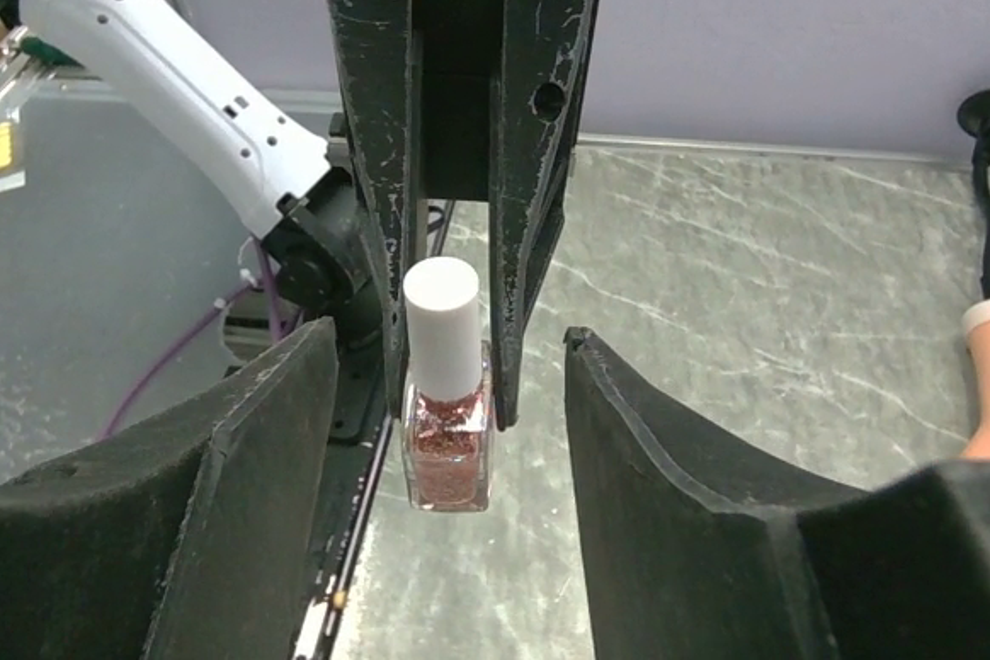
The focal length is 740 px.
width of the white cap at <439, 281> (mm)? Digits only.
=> 15
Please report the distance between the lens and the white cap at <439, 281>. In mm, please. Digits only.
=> 152
